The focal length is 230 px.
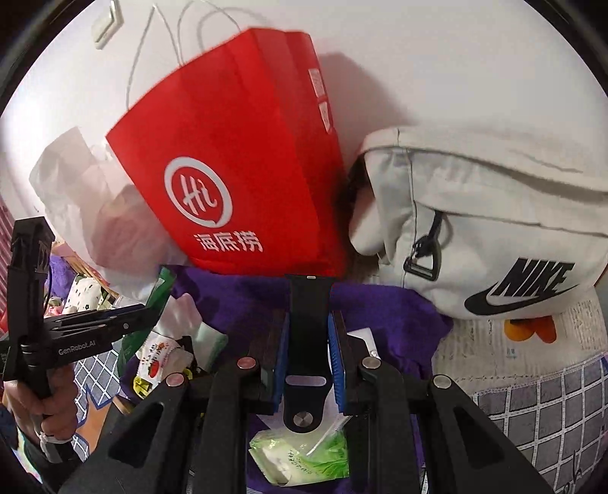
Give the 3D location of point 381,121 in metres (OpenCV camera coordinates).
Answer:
(0.081, -0.155, 0.222)

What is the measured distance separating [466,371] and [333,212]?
8.15 inches

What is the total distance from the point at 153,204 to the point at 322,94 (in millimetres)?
235

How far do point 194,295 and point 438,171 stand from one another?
1.115ft

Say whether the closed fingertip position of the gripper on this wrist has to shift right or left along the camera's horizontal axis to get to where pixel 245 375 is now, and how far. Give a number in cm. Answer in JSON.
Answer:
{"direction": "left", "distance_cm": 2.2}

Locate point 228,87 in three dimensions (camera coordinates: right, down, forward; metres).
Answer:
(-0.056, -0.120, 0.124)

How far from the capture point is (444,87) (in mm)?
168

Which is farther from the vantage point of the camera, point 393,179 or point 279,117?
point 393,179

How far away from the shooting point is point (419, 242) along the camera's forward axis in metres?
0.18

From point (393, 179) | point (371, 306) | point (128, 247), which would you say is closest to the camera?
point (393, 179)

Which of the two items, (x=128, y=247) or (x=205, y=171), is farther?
(x=128, y=247)

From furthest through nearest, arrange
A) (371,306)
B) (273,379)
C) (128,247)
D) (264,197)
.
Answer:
(128,247)
(371,306)
(264,197)
(273,379)

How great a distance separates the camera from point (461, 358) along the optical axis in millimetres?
179

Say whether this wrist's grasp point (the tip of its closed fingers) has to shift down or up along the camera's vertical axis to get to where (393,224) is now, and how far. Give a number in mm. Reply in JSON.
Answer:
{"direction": "up", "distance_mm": 67}

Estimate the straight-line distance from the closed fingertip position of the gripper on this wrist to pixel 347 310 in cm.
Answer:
11.0

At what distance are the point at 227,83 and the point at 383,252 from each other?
208 millimetres

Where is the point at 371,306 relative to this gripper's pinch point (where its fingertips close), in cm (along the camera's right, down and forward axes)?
(5.9, 1.0, 8.8)

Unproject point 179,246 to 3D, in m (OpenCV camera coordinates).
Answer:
(-0.188, -0.018, 0.301)

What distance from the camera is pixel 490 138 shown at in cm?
12.2

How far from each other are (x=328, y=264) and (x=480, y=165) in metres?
0.17

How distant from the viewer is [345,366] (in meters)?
0.07

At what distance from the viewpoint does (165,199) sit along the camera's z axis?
225mm

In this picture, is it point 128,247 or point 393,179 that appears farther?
point 128,247

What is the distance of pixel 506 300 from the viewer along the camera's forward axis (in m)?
0.15

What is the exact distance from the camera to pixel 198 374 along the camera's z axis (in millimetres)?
214

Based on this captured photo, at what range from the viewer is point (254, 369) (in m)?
0.07

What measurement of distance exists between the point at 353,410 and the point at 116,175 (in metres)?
0.43
